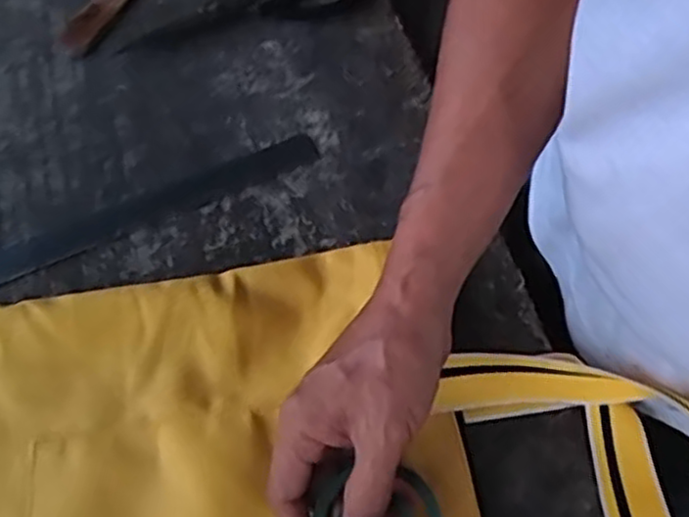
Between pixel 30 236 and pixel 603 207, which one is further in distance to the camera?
pixel 30 236

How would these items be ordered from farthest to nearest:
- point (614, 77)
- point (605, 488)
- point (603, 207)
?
point (605, 488)
point (603, 207)
point (614, 77)

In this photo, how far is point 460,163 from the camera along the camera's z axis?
367 millimetres

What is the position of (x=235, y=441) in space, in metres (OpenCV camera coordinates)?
(-0.061, 0.102, 0.427)

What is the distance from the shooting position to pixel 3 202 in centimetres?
51.7

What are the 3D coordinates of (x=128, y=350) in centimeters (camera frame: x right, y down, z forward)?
(-12.8, 5.4, 45.1)

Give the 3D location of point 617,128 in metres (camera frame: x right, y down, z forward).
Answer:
(0.114, -0.054, 0.299)

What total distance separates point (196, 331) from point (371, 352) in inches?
5.39

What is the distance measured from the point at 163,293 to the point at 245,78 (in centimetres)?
20.6

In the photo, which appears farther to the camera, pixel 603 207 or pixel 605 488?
pixel 605 488

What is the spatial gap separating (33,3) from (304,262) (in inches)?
13.69

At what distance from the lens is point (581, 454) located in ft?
1.46

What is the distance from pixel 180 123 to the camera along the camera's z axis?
556 millimetres

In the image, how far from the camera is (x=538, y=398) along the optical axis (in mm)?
448

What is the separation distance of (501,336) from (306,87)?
24.9cm

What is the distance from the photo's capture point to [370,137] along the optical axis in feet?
1.81

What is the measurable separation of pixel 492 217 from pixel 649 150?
11.5 cm

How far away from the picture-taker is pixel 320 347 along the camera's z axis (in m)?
0.46

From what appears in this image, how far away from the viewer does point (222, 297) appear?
459 mm

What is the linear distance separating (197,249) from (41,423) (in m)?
0.14

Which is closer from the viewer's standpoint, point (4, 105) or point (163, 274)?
point (163, 274)

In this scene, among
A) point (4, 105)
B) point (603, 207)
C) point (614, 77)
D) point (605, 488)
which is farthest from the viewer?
point (4, 105)

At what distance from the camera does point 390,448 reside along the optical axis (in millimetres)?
358
